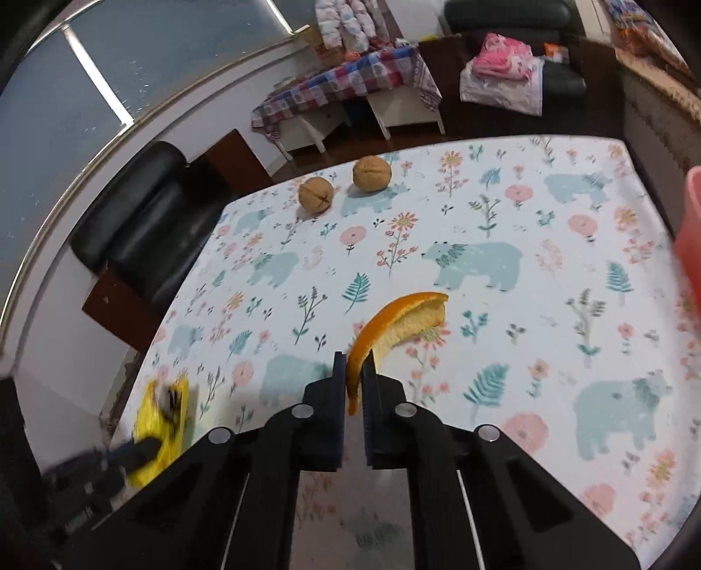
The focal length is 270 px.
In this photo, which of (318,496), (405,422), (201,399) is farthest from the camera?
(201,399)

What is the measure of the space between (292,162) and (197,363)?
6.591 feet

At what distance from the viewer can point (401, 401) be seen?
3.35 inches

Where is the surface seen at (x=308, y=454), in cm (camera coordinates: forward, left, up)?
(6.4, 1.2, -4.6)

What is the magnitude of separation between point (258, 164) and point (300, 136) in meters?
0.891

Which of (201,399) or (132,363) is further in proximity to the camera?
(132,363)

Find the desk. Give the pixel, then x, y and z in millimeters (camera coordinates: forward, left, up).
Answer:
(548, 211), at (149, -139, 55)

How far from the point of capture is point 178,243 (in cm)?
93.0

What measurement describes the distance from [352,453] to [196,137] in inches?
74.82

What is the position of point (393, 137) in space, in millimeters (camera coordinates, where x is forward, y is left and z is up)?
(1428, -248, 909)

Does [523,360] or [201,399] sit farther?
[201,399]

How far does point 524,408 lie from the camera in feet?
0.321

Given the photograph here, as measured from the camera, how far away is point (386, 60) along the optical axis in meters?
0.953

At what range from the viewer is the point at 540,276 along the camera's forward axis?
13.0 centimetres

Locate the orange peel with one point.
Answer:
(394,320)

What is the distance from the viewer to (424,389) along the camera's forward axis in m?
0.127

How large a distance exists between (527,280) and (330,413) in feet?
0.424

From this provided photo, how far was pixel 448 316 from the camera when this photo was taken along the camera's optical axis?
14.4 cm

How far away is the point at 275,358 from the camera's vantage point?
17.8 centimetres
